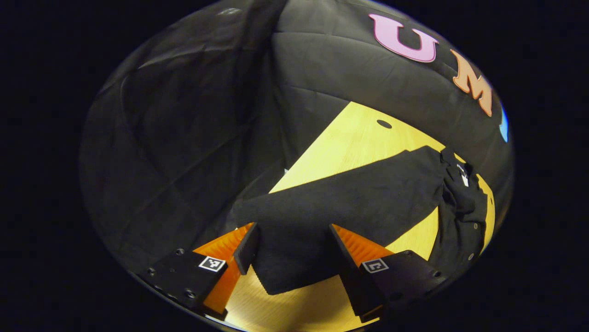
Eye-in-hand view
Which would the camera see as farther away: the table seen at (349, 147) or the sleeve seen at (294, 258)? the table
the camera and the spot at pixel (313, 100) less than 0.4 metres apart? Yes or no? no
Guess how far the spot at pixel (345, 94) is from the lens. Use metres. about 0.532 metres
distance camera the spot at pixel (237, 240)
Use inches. about 3.9 inches
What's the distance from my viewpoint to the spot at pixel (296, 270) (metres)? about 0.108 metres
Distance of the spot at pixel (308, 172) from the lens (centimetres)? about 21.4 centimetres
